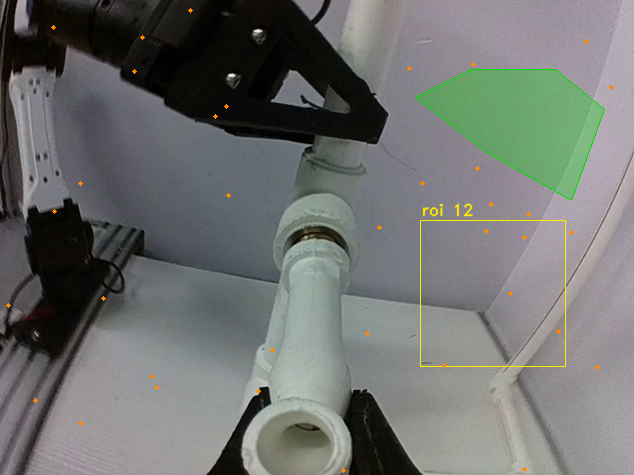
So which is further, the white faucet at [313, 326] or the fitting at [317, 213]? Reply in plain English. The fitting is the more distant one.
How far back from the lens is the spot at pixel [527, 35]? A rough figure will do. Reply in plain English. 42 cm.
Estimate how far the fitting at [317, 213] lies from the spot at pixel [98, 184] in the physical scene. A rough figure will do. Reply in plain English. The distance is about 54 cm.
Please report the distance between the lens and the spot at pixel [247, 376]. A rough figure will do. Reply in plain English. I'd estimate 42 cm.
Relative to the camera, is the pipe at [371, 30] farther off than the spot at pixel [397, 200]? no
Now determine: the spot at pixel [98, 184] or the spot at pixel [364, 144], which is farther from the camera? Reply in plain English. Looks like the spot at pixel [98, 184].
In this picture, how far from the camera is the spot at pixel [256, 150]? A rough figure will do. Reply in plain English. Roughly 51 cm.
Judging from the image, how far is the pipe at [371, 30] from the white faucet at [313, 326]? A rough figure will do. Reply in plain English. My estimate is 13 cm.
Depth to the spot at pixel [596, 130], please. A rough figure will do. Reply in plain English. 46 cm.
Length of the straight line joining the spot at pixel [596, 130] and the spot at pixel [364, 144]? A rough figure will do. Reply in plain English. My estimate is 62 cm.
